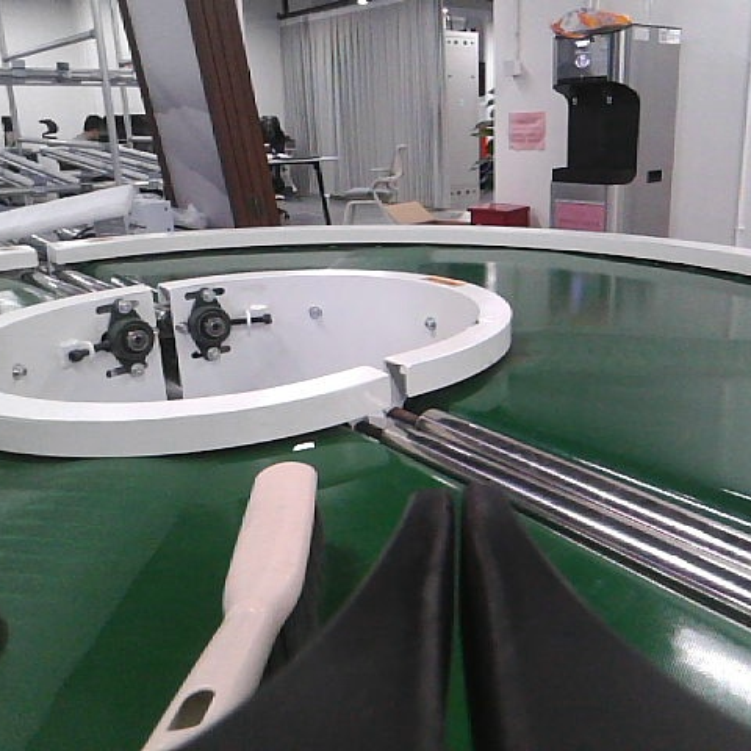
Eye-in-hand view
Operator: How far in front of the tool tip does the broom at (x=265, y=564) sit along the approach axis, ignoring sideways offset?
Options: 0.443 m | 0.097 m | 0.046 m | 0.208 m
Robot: 0.208 m
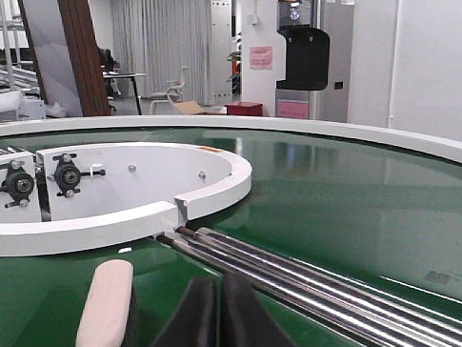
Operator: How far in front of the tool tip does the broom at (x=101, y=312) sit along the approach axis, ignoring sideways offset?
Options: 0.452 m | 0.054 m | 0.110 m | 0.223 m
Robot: 0.223 m
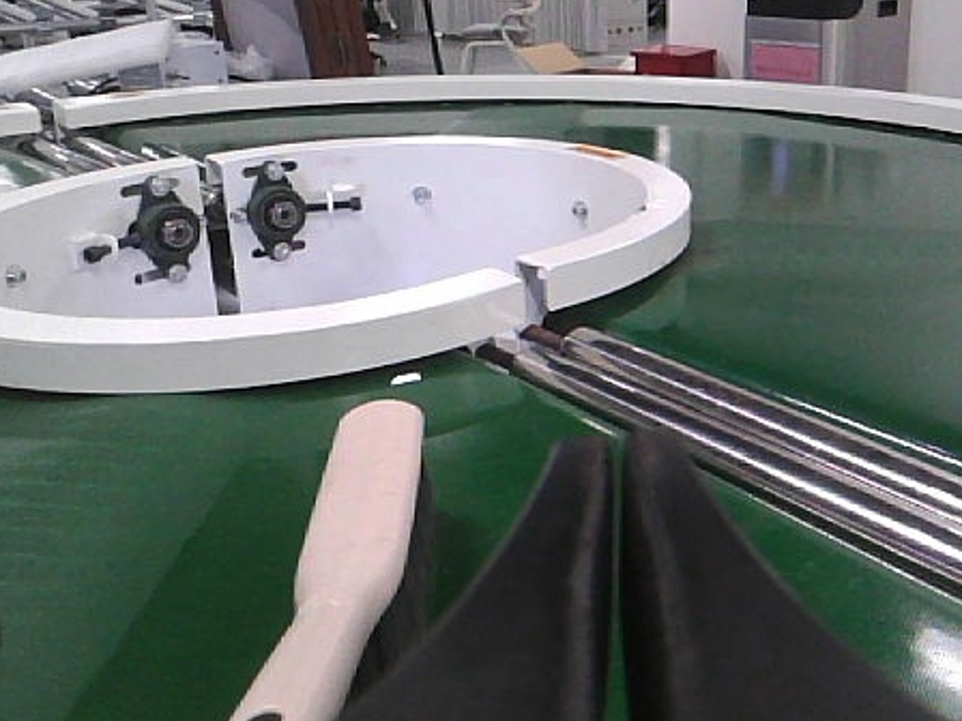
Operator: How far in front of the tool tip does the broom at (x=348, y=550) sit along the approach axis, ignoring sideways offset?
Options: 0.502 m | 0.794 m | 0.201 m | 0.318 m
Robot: 0.201 m
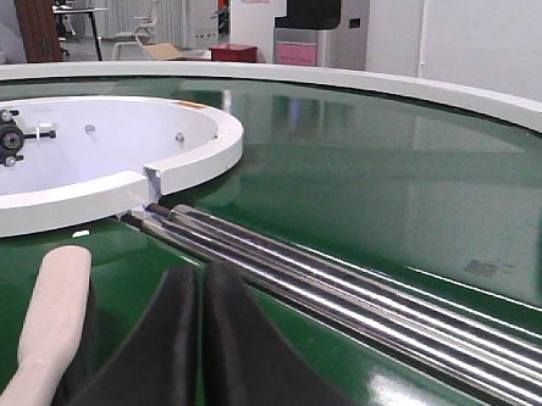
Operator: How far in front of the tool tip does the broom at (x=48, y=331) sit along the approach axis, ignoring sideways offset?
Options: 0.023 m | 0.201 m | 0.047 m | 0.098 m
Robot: 0.201 m
